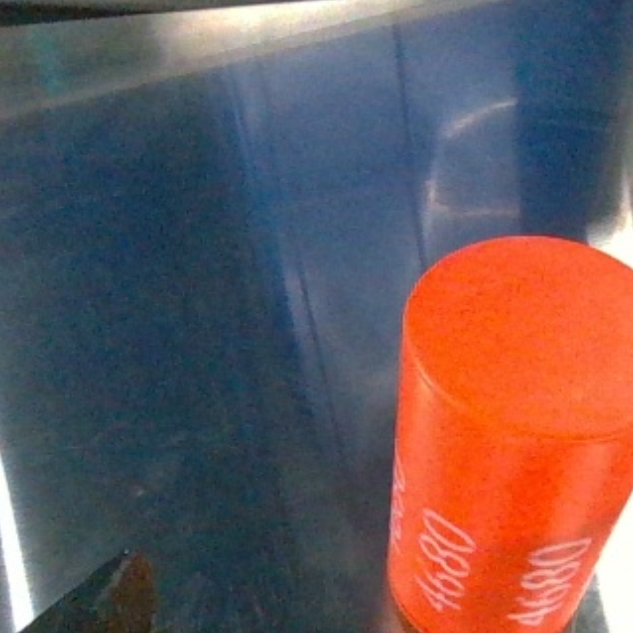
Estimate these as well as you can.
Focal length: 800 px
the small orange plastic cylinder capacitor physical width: 44 millimeters
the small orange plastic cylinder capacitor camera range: 123 millimeters
